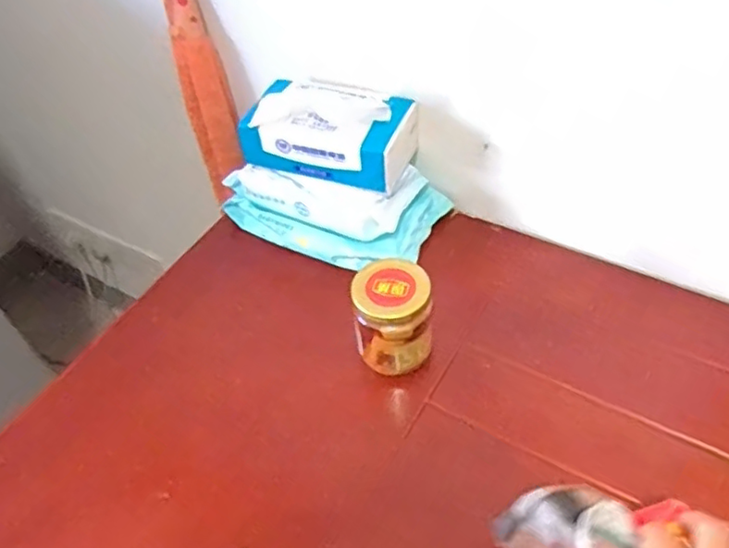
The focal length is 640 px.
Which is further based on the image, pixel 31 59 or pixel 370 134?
pixel 31 59

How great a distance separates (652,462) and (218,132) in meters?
0.60

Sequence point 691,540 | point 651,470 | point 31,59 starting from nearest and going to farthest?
point 691,540
point 651,470
point 31,59

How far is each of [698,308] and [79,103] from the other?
1.31 metres

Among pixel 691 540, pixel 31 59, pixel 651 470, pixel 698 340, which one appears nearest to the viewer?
pixel 691 540

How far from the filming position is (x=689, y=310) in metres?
0.63

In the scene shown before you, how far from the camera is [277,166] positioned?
658 mm

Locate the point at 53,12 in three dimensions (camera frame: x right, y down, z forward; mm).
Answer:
(-602, -506, 1236)

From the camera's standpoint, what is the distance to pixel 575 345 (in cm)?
60.2

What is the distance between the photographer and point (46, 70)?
1.31 meters

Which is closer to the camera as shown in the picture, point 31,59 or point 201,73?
point 201,73

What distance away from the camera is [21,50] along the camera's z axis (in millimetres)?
1244

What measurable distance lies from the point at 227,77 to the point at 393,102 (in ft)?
0.79

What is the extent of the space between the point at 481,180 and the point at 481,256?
7.9 centimetres

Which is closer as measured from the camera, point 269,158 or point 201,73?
point 269,158

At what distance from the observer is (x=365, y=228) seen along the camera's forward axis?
0.64m

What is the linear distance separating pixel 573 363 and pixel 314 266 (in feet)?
0.92

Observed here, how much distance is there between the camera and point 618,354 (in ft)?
1.95

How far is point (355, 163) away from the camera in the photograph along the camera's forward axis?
2.014 feet

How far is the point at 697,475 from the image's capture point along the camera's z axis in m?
0.52

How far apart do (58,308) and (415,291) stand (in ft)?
4.23

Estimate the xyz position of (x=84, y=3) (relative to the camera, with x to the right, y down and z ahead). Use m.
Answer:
(-0.560, -0.542, 1.279)

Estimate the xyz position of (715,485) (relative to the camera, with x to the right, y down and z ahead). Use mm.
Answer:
(283, 170, 515)
